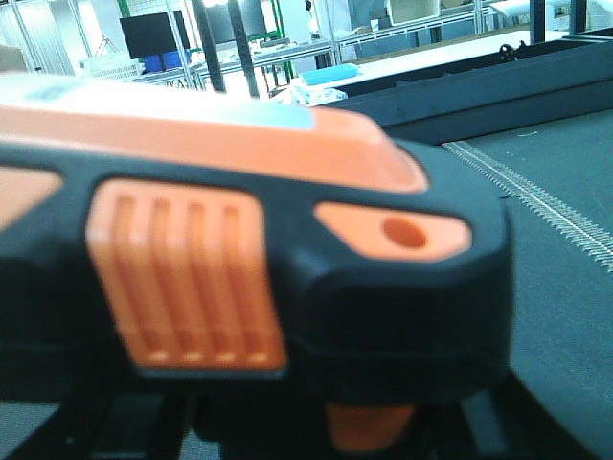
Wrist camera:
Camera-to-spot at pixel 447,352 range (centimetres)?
Roughly 6.0 cm from the viewpoint.
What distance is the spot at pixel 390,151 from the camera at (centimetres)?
That's 7.6 cm.
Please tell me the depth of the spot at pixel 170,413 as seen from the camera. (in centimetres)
The spot at pixel 170,413 sits about 8.9 cm away.
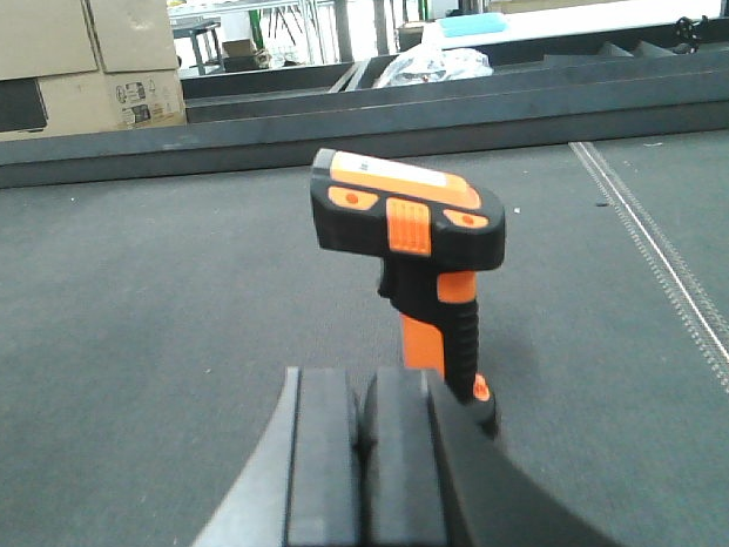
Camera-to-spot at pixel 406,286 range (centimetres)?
Roughly 30.6 cm from the viewpoint.
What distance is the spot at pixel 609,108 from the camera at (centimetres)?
That's 76.1 cm.
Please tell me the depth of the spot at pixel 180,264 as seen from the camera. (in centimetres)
The spot at pixel 180,264 sits about 63.0 cm away.
